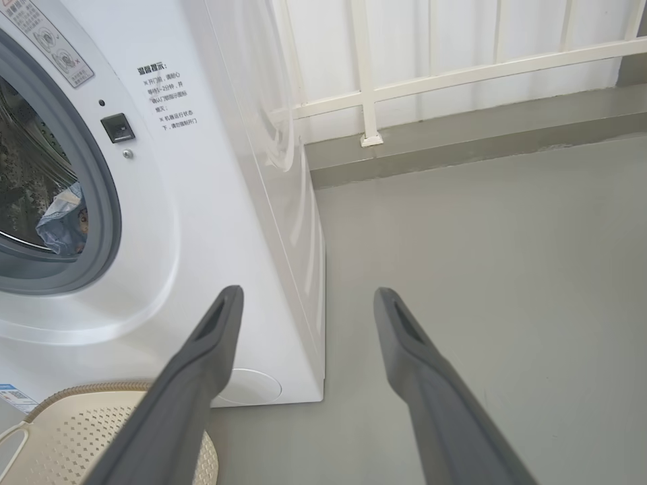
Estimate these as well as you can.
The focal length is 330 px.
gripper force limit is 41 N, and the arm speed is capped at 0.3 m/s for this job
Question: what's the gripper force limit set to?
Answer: 41 N

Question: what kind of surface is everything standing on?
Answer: a smooth grey floor

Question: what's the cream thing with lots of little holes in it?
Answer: it's a plastic laundry basket.

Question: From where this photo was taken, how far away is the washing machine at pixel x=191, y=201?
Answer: 286 millimetres.

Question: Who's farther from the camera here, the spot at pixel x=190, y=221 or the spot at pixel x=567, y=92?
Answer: The spot at pixel x=567, y=92.

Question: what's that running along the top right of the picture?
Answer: a white metal railing

